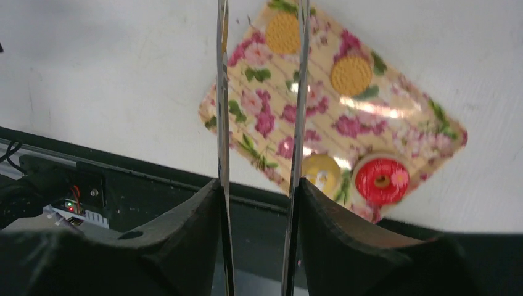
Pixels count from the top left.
Is the straight-line separation between the red iced donut and the gripper's fingertips at most 0.1 meters? True or false?
False
camera fixed. does the flowered tray at [387, 119] move left or right to get centred horizontally?
Left
Which vertical direction in the frame gets the flowered tray at [387, 119] over to the red iced donut?
Down
